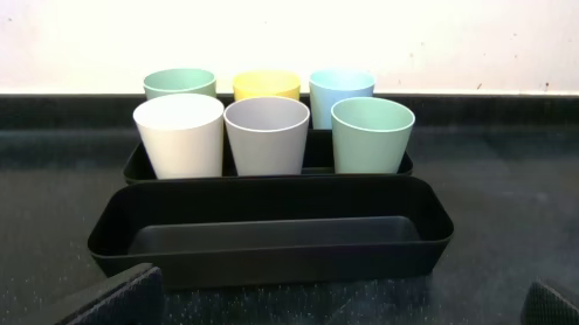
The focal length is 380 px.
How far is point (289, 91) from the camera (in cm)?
38.9
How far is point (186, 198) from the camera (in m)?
0.316
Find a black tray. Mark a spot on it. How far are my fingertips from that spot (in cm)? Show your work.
Where the fingertips would meet: at (324, 318), depth ≈ 9.6 cm
Black tray: at (269, 235), depth ≈ 32.5 cm
Ahead = object depth - fingertip depth = 32.5 - 9.6 = 22.9 cm
Right of the fingertips ≈ -4.7 cm
Down from the fingertips ≈ 1.3 cm
Total distance = sqrt(ahead^2 + right^2 + down^2) = sqrt(22.9^2 + (-4.7)^2 + 1.3^2) = 23.4 cm
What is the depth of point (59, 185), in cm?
37.7
